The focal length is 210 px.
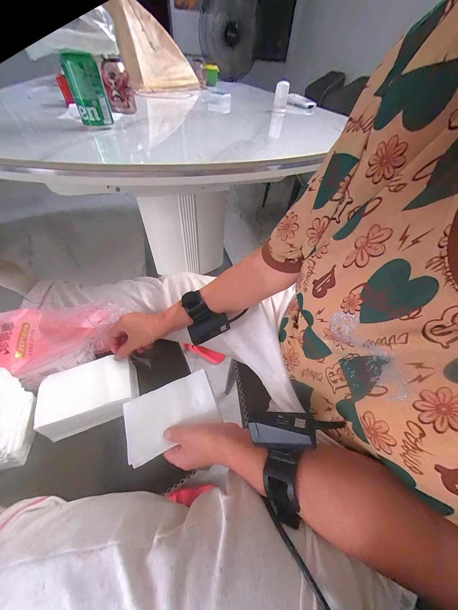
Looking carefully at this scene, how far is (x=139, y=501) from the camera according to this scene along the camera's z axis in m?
0.258

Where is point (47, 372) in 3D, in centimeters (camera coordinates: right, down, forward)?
(-32.2, 12.1, 36.1)

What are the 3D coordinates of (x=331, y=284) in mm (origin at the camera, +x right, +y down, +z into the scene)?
(106, -21, 215)

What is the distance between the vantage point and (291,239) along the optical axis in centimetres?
27.1

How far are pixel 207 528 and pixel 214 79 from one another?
6.557ft

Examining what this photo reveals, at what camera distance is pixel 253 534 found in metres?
0.195

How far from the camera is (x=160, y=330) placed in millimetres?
364

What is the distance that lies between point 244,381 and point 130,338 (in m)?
0.239

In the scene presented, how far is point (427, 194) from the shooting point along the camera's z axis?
0.147 meters

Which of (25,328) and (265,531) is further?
(25,328)

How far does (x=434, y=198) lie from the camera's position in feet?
0.472

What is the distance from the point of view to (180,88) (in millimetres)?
996

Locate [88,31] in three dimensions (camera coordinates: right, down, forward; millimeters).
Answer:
(-271, -524, 388)

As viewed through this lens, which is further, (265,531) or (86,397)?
(86,397)

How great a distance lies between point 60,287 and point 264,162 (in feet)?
1.771

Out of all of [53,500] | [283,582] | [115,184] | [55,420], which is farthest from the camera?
[115,184]

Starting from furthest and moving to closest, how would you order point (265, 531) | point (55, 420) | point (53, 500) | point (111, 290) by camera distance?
point (111, 290)
point (55, 420)
point (53, 500)
point (265, 531)

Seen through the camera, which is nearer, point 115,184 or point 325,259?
point 325,259

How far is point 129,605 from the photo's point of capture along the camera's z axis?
17.0cm

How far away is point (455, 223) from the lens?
138mm

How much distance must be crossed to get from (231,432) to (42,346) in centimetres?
37.1

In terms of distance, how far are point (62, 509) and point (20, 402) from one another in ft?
0.606

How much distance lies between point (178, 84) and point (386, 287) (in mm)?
1406
